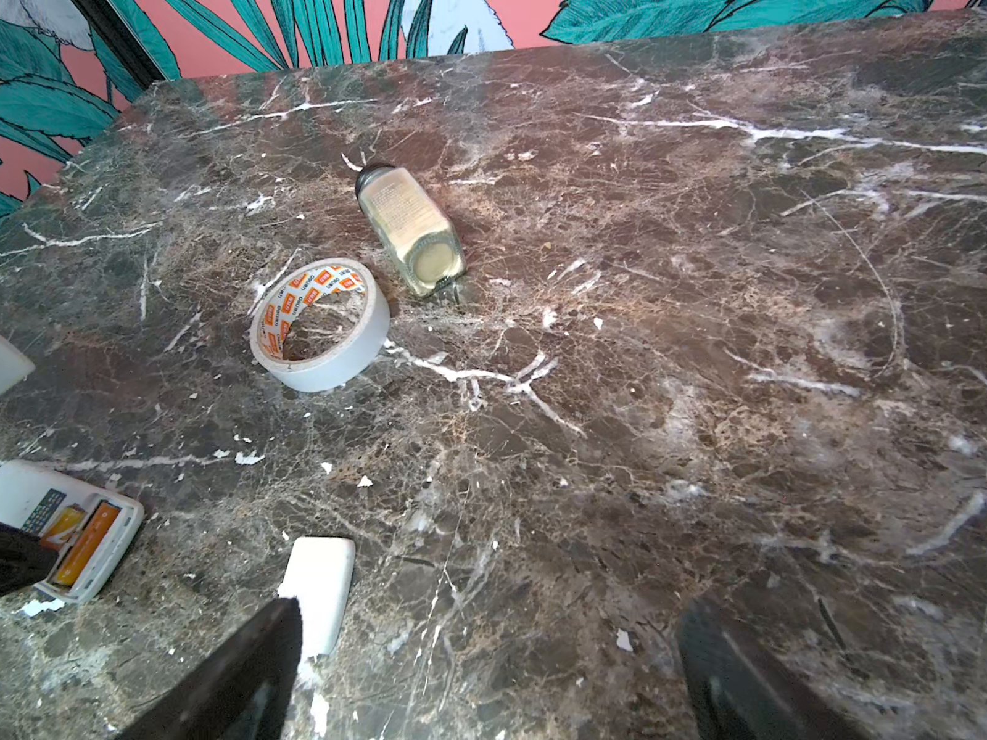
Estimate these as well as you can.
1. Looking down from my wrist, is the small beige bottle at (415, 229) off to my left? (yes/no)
yes
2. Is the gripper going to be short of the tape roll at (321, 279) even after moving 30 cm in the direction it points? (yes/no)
no
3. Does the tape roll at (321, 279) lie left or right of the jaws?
left
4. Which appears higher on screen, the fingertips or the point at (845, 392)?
the point at (845, 392)
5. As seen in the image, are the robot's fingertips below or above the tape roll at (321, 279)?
below
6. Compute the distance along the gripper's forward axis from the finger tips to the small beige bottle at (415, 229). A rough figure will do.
approximately 22 cm
